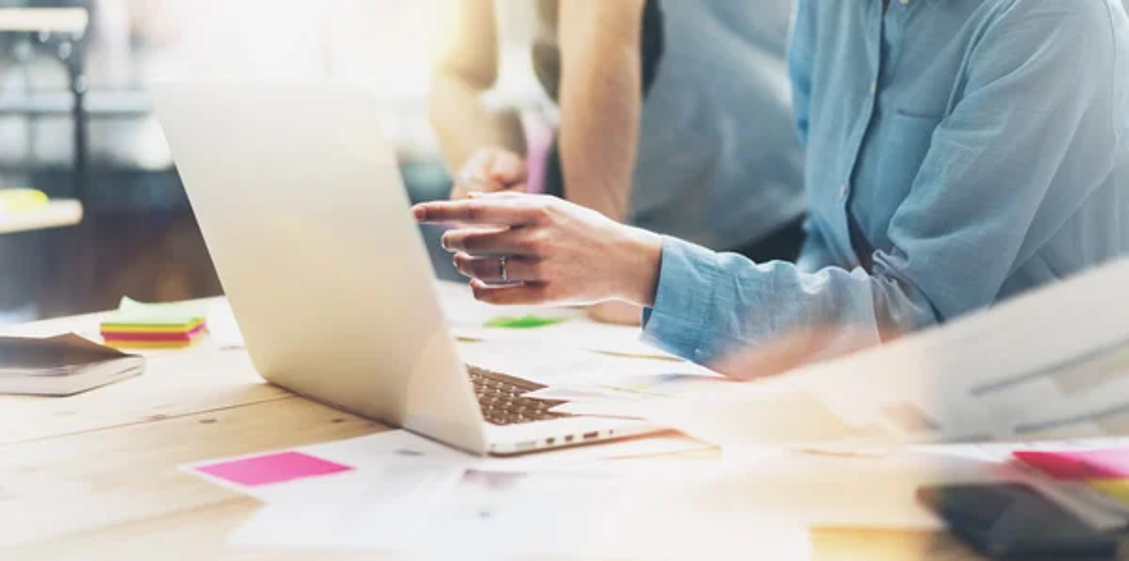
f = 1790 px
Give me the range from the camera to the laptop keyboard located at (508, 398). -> Around 1.208 meters.
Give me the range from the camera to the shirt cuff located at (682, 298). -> Around 1.268 meters.
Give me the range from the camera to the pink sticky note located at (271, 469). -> Around 1.074 meters.
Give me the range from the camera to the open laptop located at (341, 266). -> Around 1.129 meters.
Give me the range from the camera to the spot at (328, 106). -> Around 1.060 meters.
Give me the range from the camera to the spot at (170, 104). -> Around 1.225 meters.
